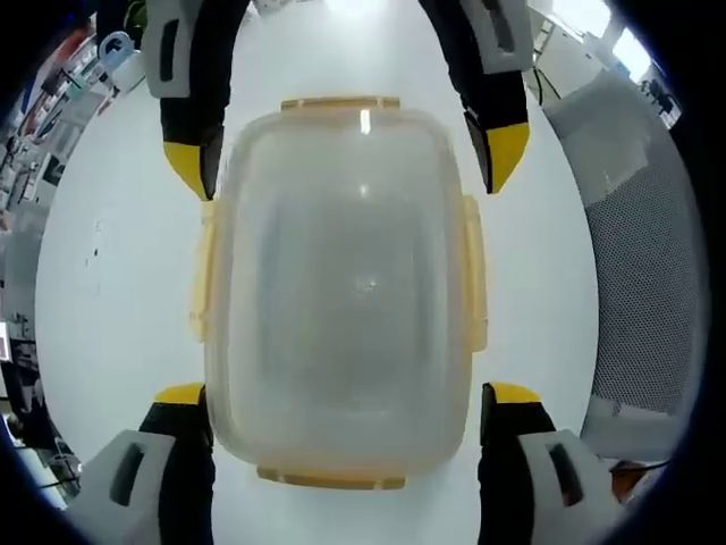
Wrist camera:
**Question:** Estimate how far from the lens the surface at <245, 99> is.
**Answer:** It's 18.9 cm away.

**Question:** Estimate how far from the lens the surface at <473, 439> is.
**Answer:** It's 13.1 cm away.

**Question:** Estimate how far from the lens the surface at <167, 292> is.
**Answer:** It's 15.5 cm away.

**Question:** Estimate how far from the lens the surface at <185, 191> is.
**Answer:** It's 17.1 cm away.

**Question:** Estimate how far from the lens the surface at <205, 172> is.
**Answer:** It's 8.6 cm away.

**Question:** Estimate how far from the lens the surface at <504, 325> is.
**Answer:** It's 14.6 cm away.

